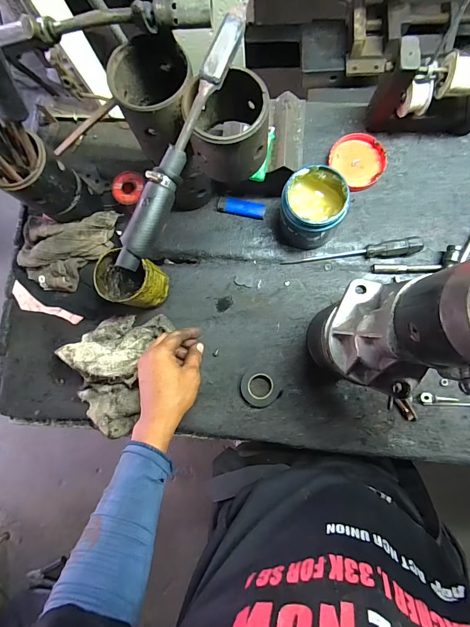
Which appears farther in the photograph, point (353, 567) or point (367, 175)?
point (367, 175)

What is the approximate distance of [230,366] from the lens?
1.785 feet

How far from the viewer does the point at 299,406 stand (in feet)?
1.712

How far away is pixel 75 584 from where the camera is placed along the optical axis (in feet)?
1.068

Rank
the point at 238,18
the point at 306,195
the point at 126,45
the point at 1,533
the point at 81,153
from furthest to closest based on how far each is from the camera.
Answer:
the point at 1,533
the point at 81,153
the point at 306,195
the point at 126,45
the point at 238,18

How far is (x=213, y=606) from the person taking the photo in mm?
259

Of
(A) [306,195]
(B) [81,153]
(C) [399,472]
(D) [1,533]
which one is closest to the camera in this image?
(A) [306,195]

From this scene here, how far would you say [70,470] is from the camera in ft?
4.756

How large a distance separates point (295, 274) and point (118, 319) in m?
0.294

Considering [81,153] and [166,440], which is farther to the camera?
[81,153]

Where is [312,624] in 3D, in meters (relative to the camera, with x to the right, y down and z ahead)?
(0.047, 0.189, 0.203)

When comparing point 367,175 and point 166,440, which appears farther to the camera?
point 367,175

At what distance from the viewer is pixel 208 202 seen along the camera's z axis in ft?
1.852

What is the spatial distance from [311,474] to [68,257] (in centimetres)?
48.5

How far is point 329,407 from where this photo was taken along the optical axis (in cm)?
51.8

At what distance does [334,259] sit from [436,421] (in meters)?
0.290

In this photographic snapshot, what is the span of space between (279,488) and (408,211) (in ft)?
1.522

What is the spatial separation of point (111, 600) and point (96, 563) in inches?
1.37

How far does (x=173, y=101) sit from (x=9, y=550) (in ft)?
5.792

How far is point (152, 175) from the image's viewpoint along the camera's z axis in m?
0.316

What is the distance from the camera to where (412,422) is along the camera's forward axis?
49.9 centimetres

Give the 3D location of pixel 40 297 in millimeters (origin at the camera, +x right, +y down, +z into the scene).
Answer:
(-330, -27, 573)

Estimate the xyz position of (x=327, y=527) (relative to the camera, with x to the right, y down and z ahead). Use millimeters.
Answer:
(80, 185, 288)
